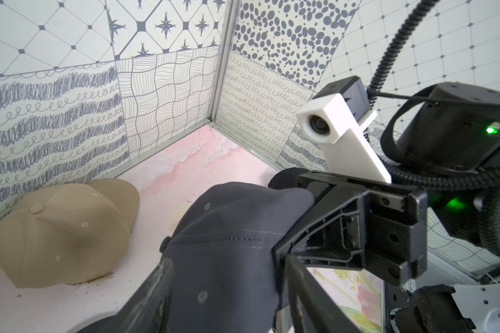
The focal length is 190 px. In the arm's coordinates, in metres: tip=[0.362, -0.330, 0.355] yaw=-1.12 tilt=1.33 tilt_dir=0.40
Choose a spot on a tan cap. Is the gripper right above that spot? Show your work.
Tan cap: pixel (62, 239)
Where the gripper would land: (215, 297)
Gap right in the image: about -0.222 m
Gap up in the image: about 0.109 m
Image right, in the arm's axes = (cos(yaw), sin(yaw)) = (cos(-1.12), sin(-1.12)) = (0.436, -0.900)
Image up, in the arm's axes = (-sin(yaw), cos(yaw)) = (0.900, 0.436)
Move = gap right * image right + gap up * image up = -0.222 * (0.436, -0.900) + 0.109 * (0.900, 0.436) = (0.001, 0.247) m
New position = tip + move = (0.362, -0.330) + (0.001, 0.247) = (0.363, -0.083) m
Distance to move = sqrt(0.001^2 + 0.247^2) = 0.247 m
Lined up (within 0.02 m)? 0.247 >= 0.02, so no
